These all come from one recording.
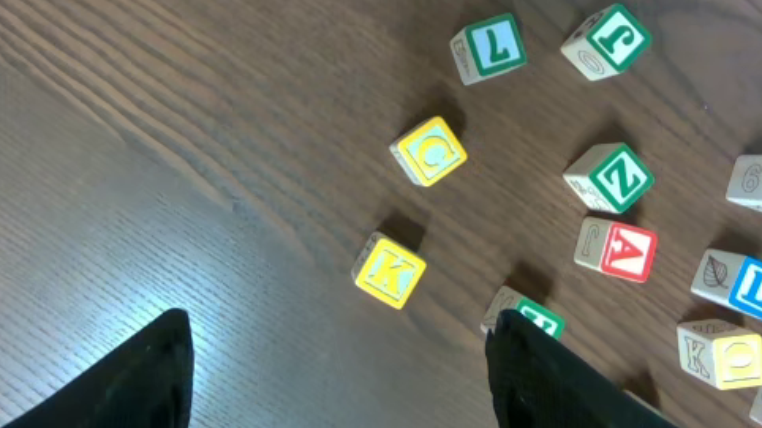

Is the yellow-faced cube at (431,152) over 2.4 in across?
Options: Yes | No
No
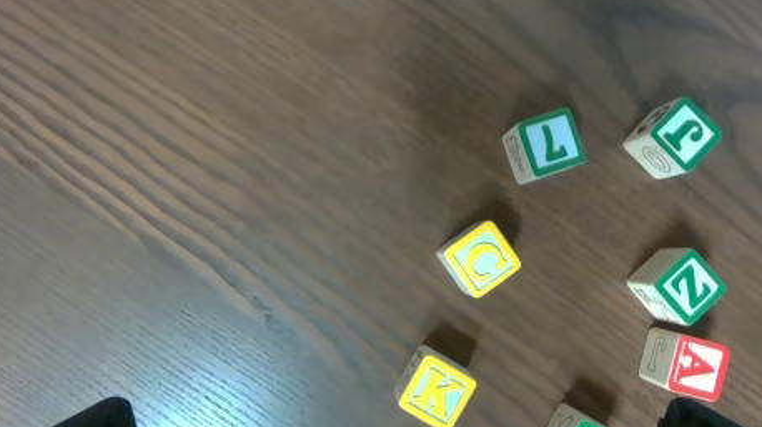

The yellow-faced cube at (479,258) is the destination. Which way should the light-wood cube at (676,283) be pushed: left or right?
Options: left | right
left
